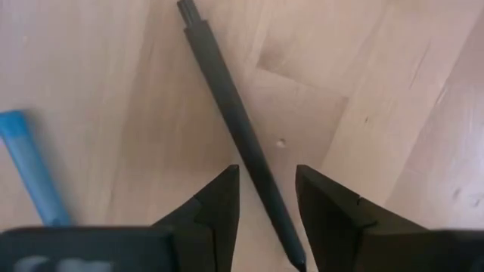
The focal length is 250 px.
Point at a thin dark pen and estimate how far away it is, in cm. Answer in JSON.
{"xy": [234, 132], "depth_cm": 10.5}
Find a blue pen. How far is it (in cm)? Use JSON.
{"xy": [29, 168], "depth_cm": 9.7}
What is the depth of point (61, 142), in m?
0.098
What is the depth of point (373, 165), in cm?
12.7
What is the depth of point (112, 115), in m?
0.098
